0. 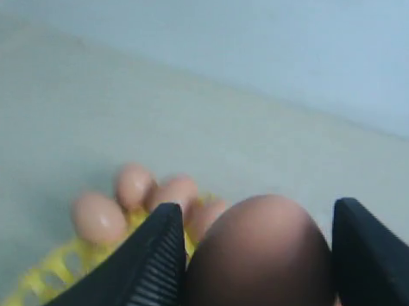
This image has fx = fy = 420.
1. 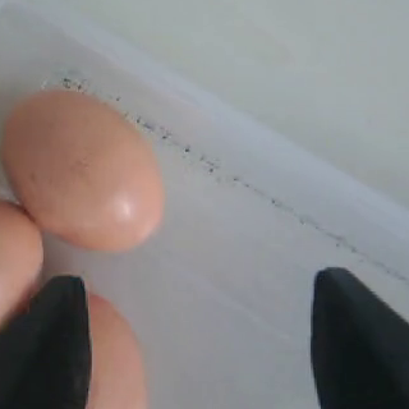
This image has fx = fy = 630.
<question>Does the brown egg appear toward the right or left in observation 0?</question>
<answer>left</answer>
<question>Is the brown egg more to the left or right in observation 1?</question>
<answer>left</answer>
